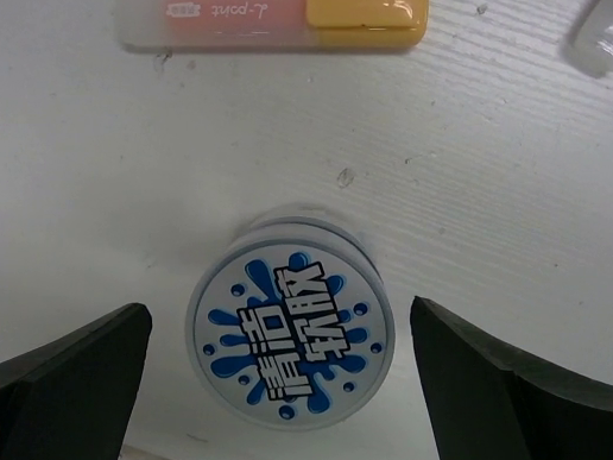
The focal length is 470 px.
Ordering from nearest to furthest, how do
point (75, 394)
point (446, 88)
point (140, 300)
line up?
point (75, 394) < point (446, 88) < point (140, 300)

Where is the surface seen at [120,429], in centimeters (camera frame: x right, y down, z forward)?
(-4.9, 5.3, 12.1)

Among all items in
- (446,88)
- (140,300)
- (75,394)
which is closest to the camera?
(75,394)

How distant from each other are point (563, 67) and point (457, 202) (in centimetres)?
6.6

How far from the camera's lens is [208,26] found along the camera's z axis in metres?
0.183

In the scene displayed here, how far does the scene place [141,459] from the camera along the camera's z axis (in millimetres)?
228

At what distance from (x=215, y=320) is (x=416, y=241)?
10.1cm

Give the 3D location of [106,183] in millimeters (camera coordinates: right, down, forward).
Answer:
(-87, -20, 202)

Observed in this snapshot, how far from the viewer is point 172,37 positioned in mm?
186

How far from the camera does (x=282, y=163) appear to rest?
19.9 cm

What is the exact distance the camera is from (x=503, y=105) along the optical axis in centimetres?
19.3

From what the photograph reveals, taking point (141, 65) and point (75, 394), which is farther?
point (141, 65)

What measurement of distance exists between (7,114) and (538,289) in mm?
241

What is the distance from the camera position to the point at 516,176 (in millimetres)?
198

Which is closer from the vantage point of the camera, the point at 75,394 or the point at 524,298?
the point at 75,394

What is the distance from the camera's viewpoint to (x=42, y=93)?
19.5 cm

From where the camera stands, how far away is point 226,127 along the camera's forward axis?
0.197 metres

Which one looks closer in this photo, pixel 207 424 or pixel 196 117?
pixel 196 117

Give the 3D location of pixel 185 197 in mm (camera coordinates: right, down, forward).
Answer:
(-52, -14, 202)

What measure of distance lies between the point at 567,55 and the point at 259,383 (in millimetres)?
171

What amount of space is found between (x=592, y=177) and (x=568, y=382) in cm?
14.6

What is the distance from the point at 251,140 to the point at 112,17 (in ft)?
0.242

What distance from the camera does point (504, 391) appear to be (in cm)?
8.2
